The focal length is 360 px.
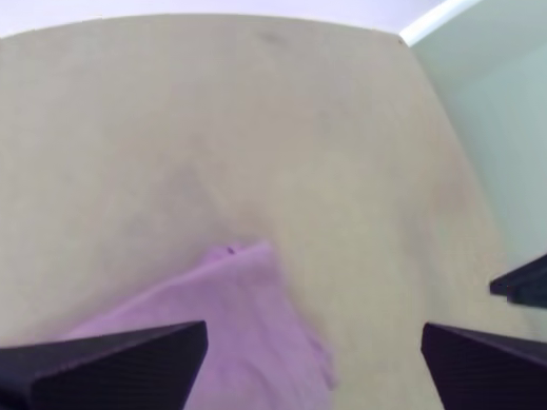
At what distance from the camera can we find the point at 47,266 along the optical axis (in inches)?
8.15

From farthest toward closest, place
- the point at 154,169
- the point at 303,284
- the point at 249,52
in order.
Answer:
1. the point at 249,52
2. the point at 303,284
3. the point at 154,169

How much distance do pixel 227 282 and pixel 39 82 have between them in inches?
8.88

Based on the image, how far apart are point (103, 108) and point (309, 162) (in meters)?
0.20

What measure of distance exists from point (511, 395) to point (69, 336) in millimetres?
237

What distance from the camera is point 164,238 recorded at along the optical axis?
256 mm

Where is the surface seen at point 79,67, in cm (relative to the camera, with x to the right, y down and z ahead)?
(-16.5, -11.8, 26.1)

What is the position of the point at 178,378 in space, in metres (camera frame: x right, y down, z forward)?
(-0.026, 0.044, 0.085)

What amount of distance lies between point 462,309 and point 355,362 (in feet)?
0.66

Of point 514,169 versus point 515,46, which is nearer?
point 515,46

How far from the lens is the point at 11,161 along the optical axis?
0.21 metres

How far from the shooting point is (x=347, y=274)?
1.086ft

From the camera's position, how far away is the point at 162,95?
0.29 metres

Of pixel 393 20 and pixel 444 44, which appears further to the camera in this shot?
pixel 444 44

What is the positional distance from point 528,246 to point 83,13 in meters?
1.72

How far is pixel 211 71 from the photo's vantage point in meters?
0.33

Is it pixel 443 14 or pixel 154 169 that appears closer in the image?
pixel 154 169

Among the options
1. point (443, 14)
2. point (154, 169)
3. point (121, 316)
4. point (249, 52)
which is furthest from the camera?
point (443, 14)

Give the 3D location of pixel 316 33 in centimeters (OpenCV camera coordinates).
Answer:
(5.1, -22.6, 43.6)

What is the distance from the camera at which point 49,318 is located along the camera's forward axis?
196 mm

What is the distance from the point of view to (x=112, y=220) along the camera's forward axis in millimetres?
240

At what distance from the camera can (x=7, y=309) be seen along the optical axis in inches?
7.19

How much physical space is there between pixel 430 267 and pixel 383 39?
14.47 inches
